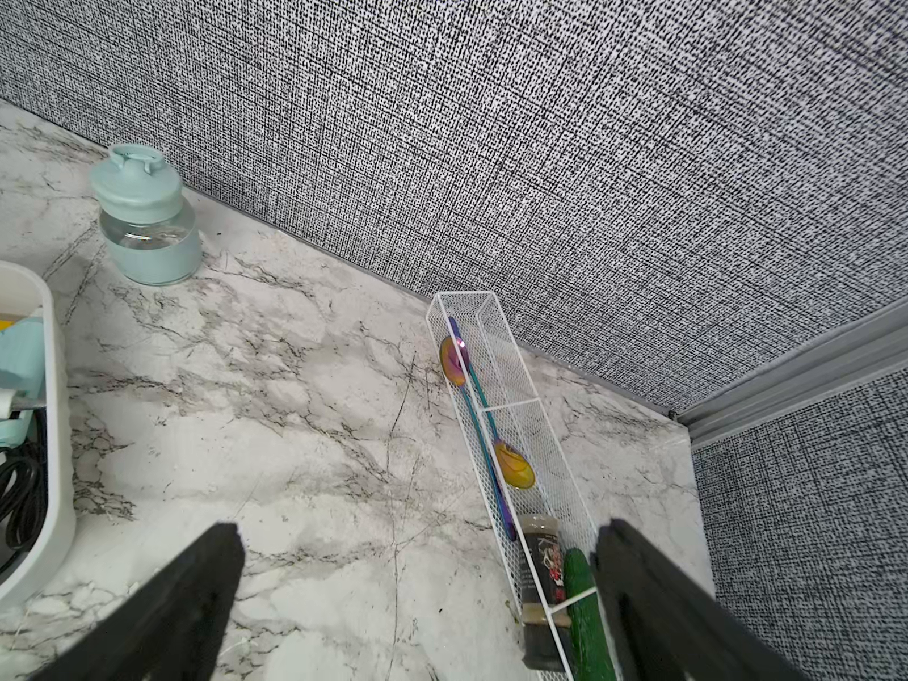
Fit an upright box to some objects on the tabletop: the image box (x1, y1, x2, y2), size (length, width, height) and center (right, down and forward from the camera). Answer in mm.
light blue jar: [90, 144, 201, 285], [76, 71, 117], [-295, -97, 345] mm

